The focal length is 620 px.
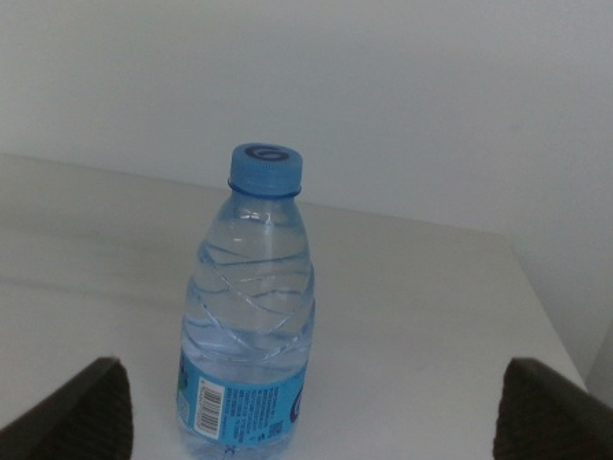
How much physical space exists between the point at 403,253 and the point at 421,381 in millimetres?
190

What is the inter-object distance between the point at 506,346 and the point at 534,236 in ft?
0.759

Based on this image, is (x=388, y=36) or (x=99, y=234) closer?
(x=99, y=234)

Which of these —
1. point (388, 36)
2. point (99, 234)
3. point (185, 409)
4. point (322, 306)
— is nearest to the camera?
point (185, 409)

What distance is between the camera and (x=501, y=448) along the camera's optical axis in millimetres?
118

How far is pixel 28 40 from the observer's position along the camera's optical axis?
1.995ft

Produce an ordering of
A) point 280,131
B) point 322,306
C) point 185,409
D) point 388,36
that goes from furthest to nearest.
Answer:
1. point 280,131
2. point 388,36
3. point 322,306
4. point 185,409

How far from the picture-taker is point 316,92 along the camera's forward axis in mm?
614

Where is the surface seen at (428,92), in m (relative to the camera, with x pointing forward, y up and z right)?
(0.608, 0.133, 0.118)

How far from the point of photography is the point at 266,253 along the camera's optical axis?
0.271 m

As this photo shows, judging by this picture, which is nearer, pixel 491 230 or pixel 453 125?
pixel 453 125

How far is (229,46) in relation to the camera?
1.968 feet

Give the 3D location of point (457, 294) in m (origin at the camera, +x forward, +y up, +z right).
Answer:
(0.530, -0.055, 0.128)

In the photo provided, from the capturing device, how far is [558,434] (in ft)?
0.316

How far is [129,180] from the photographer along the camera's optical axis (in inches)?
25.07

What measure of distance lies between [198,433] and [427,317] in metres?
0.241

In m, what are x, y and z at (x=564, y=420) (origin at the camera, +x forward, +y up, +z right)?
(0.095, -0.029, 0.039)

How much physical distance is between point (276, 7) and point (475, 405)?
393 millimetres

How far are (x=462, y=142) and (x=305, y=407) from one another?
1.178 ft

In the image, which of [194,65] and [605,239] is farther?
[605,239]

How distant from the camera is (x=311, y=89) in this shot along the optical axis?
613mm

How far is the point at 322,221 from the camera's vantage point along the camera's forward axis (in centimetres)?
62.3
